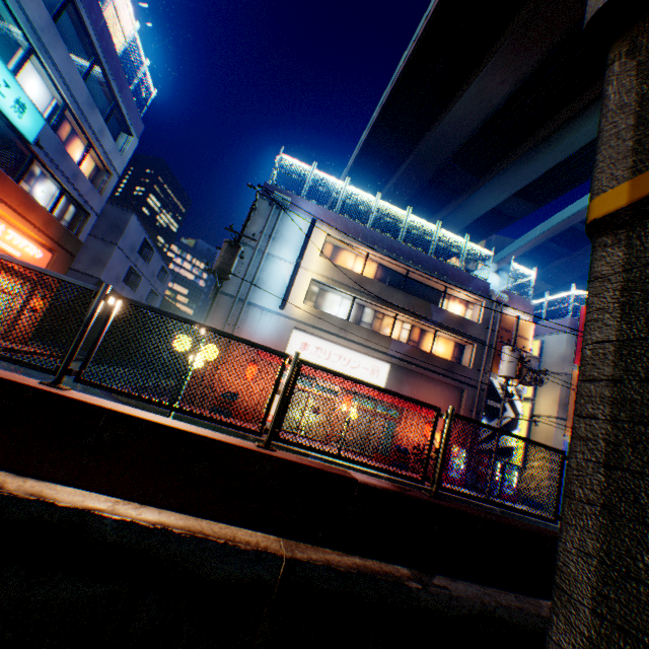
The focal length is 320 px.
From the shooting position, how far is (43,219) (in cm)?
1622

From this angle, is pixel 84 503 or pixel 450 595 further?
pixel 450 595

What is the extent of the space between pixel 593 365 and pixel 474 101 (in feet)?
84.2

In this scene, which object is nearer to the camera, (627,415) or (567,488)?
(627,415)

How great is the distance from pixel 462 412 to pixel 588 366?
17638 millimetres

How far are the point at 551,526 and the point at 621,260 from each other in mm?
16262

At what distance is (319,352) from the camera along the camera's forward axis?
18.1 metres

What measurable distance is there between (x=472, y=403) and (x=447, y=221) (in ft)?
73.1

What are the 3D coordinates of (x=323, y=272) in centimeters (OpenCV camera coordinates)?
(-3, -301, 1869)

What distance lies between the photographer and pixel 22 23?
11844 millimetres

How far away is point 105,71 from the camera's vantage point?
54.9ft

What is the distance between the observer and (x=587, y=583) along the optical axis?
2.80 m

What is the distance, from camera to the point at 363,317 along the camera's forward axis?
65.6ft

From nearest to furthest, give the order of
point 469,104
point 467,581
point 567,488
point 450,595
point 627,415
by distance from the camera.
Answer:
point 627,415, point 567,488, point 450,595, point 467,581, point 469,104

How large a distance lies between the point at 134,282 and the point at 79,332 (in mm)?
31920

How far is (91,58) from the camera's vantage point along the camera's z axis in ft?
53.1

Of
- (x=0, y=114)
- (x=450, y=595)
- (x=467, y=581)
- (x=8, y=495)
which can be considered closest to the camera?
(x=8, y=495)

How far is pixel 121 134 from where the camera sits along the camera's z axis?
20.9m

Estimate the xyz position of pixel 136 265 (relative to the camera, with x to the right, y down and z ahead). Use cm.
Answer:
(-1746, -551, 3012)

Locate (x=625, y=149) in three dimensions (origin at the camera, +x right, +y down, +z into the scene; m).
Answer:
(3.55, -2.07, 3.83)

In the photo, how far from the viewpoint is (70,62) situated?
14414 mm

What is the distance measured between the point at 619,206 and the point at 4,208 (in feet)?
66.3

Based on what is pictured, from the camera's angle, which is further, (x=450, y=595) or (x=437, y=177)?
(x=437, y=177)
